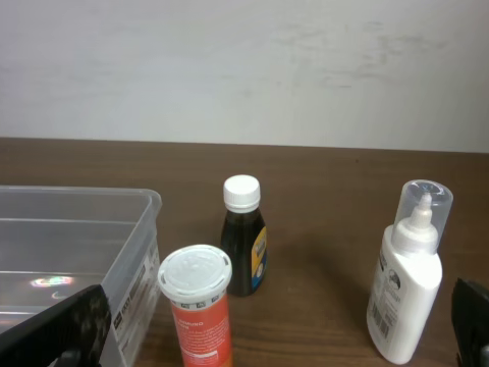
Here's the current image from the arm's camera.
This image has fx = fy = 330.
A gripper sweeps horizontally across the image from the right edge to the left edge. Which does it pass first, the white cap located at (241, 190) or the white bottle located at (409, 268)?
the white bottle
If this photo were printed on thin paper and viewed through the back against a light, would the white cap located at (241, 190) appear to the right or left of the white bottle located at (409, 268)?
right
